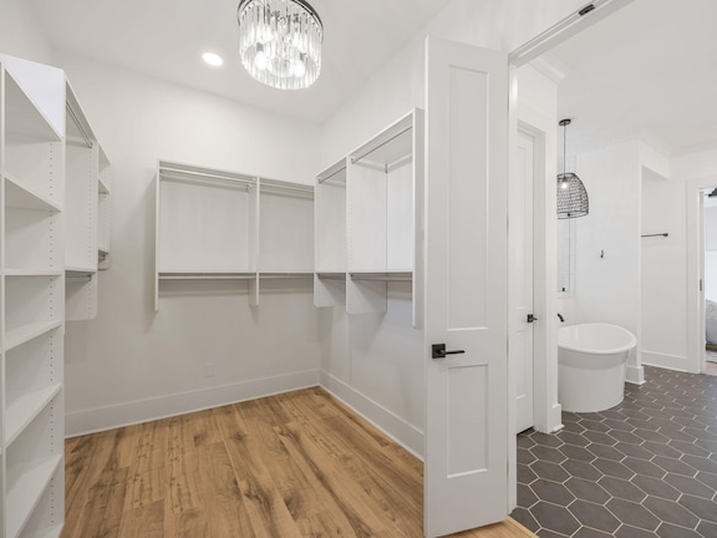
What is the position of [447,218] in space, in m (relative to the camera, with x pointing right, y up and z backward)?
(0.44, 0.25, -1.56)

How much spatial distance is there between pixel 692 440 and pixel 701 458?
311 millimetres

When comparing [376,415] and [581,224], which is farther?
[581,224]

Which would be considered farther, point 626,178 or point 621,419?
point 626,178

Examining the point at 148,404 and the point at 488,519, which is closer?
the point at 488,519

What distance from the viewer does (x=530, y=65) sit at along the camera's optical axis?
7.99 ft

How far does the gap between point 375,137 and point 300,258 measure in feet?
5.67

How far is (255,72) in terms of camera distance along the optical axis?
1.84 meters

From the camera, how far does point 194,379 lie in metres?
2.99

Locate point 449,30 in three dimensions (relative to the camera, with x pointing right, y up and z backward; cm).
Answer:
(58, 152, -202)

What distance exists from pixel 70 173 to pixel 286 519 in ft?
8.09

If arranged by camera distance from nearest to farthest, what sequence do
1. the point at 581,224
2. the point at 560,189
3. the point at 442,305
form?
1. the point at 442,305
2. the point at 560,189
3. the point at 581,224

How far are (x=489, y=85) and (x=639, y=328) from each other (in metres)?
3.84

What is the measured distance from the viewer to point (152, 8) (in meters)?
2.08

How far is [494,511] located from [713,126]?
4797mm

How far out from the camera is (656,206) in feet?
14.6

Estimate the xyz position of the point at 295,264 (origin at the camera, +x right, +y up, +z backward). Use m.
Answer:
(-0.68, 0.05, -3.45)

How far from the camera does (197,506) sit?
1.77m

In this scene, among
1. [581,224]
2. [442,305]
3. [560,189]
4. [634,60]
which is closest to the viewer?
[442,305]

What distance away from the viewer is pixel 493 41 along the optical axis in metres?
1.75

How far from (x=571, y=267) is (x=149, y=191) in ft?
17.2

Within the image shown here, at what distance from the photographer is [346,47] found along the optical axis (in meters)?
2.43

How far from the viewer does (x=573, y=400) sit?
2.95 m
